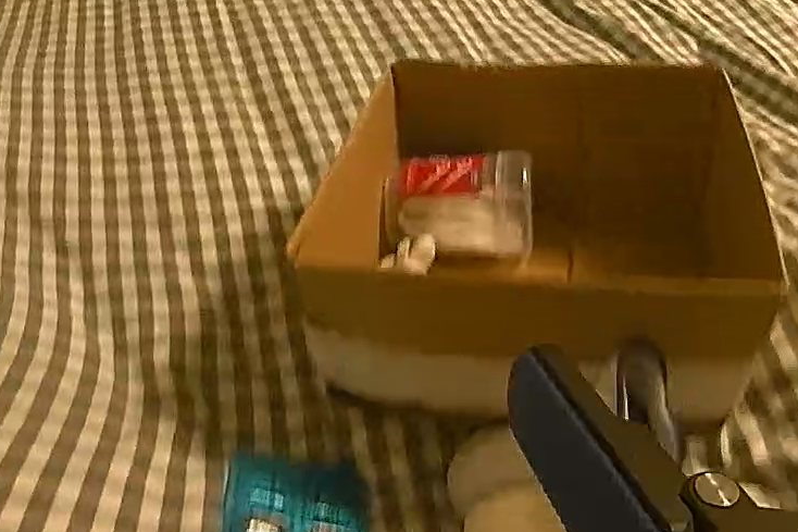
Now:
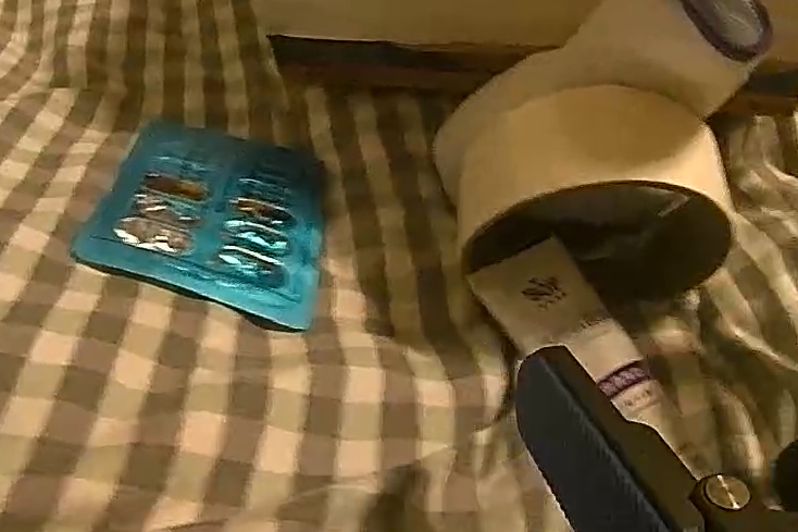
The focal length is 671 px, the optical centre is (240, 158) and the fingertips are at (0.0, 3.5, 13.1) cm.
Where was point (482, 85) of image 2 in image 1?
[485, 431]
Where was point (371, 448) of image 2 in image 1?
out of view
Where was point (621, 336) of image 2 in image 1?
out of view
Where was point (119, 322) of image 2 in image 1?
out of view
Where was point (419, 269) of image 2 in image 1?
out of view
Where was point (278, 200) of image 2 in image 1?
[338, 520]
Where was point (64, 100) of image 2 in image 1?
[168, 433]
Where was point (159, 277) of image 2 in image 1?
out of view
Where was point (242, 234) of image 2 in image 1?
out of view
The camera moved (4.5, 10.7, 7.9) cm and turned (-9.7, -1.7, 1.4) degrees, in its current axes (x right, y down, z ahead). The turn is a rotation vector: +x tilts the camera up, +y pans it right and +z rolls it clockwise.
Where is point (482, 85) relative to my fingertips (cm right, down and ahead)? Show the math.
In image 1: (485, 431)
Lens distortion: too large to triangulate
Depth by eye ≈ 23.2 cm
Right of the camera ≈ 8.8 cm
Down from the camera ≈ -2.7 cm
From the fingertips = (right, down, depth) − fingertips = (8.8, -2.7, 23.2) − (0.0, 3.5, 13.1) = (8.8, -6.2, 10.1) cm
Would the fingertips close on that exact spot? no
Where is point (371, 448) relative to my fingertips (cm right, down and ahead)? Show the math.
In image 1: out of view, so can't triangulate
Depth by eye ≈ 13.8 cm
Right of the camera ≈ 2.9 cm
Down from the camera ≈ 6.5 cm
From the fingertips = (right, down, depth) − fingertips = (2.9, 6.5, 13.8) − (0.0, 3.5, 13.1) = (2.9, 3.0, 0.7) cm
Would the fingertips close on that exact spot? no
